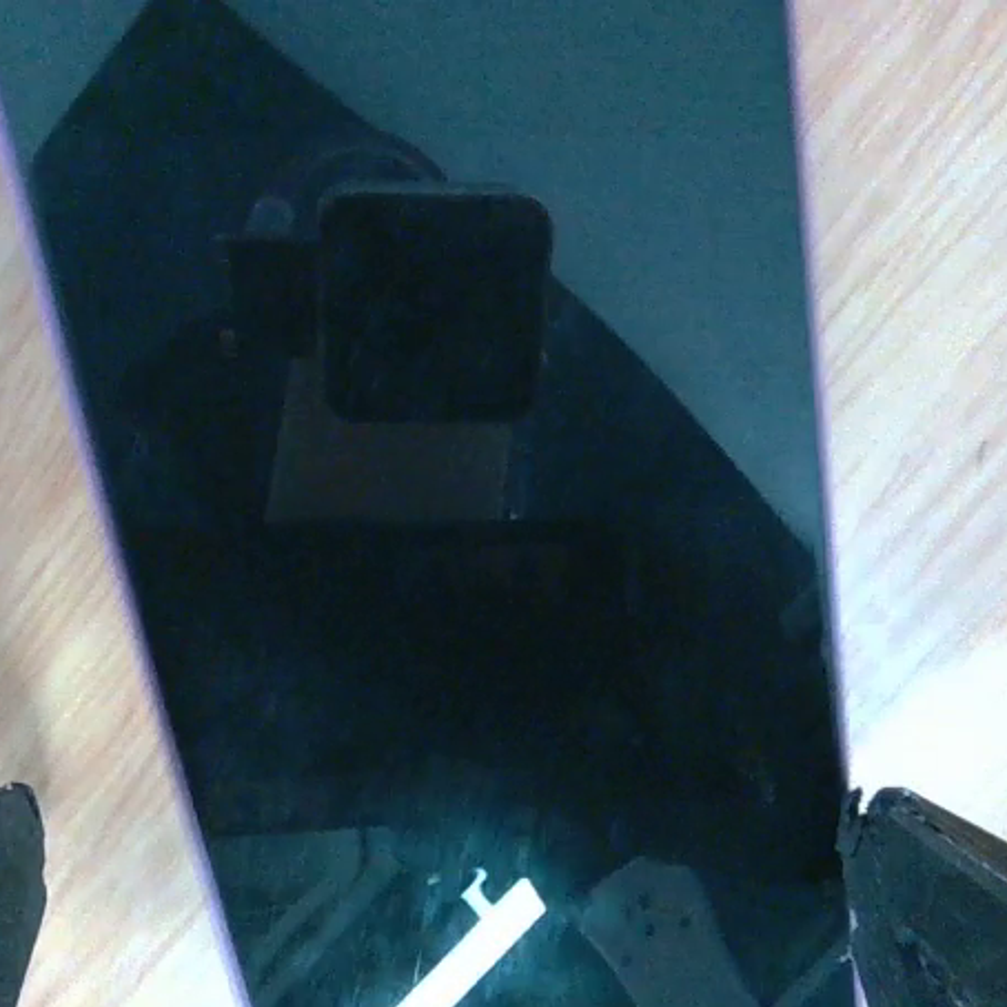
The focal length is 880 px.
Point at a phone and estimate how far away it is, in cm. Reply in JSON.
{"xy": [424, 287], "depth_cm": 8.6}
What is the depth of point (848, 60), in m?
0.08
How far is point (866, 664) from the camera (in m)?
0.10
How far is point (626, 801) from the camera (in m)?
0.10
